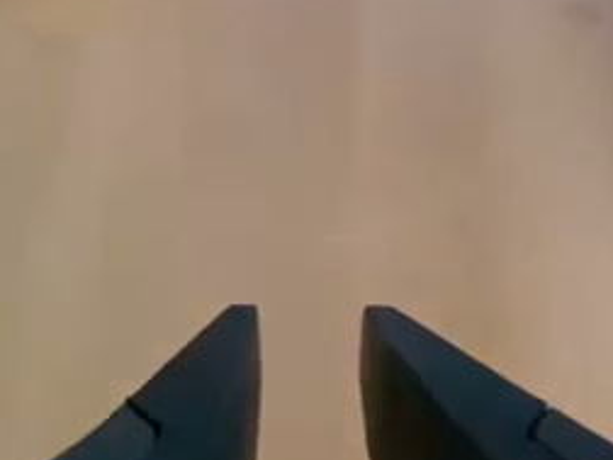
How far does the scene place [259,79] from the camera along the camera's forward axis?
0.845ft

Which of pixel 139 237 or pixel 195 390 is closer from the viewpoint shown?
pixel 195 390

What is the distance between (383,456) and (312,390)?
0.130m

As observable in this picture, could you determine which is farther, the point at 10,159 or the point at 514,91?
the point at 514,91

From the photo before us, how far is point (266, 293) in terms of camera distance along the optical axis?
230 millimetres

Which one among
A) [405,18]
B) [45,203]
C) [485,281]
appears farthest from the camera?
[405,18]

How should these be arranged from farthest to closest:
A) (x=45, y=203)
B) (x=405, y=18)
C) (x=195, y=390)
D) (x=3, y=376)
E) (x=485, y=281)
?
(x=405, y=18)
(x=485, y=281)
(x=45, y=203)
(x=3, y=376)
(x=195, y=390)

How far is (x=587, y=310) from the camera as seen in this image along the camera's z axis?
0.258 meters

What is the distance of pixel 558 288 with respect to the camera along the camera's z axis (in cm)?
25.8

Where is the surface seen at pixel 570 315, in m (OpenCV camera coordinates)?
(0.082, 0.026, 0.256)

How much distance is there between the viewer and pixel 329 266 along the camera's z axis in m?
0.239

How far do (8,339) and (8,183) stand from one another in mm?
46

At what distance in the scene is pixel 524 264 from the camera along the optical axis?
0.258 m

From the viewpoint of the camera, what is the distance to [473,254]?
25.4cm

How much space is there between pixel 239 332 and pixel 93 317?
0.424ft

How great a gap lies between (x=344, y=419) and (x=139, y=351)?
0.060m

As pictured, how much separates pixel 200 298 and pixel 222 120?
5.9 cm

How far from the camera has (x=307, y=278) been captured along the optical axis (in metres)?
0.236

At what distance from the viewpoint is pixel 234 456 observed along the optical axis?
0.071m

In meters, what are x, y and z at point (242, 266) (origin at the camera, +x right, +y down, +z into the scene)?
(-0.019, 0.011, 0.231)

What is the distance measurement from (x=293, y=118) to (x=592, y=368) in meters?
0.121

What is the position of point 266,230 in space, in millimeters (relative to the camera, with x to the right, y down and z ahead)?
(-13, 0, 238)
